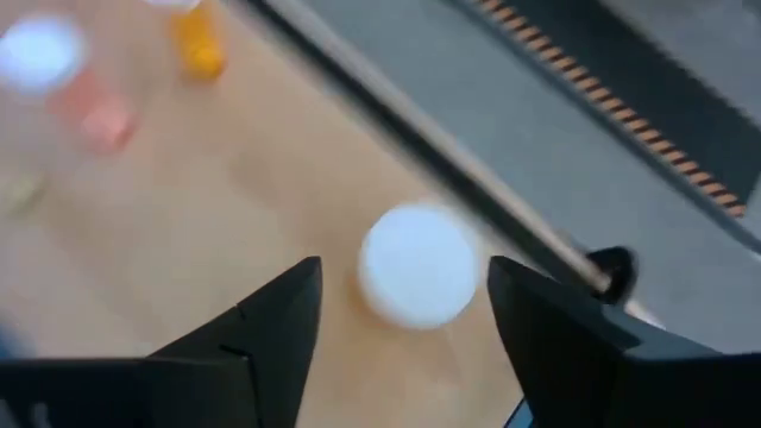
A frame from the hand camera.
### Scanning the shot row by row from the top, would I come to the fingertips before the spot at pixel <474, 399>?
Yes.

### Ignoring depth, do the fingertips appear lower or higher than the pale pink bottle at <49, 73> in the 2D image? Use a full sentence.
In the 2D image, the fingertips appear lower than the pale pink bottle at <49, 73>.

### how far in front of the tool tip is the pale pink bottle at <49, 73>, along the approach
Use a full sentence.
Along the gripper's pointing direction, the pale pink bottle at <49, 73> lies ahead of the fingertips by 5.8 cm.

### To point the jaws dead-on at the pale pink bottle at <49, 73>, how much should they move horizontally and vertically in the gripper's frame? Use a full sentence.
For a straight-on approach to the pale pink bottle at <49, 73>, shift the end effector 13.5 cm left and 5.4 cm up.

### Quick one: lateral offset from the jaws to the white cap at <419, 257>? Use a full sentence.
The horizontal offset in the image from the tool tip to the white cap at <419, 257> is 0.4 cm right.

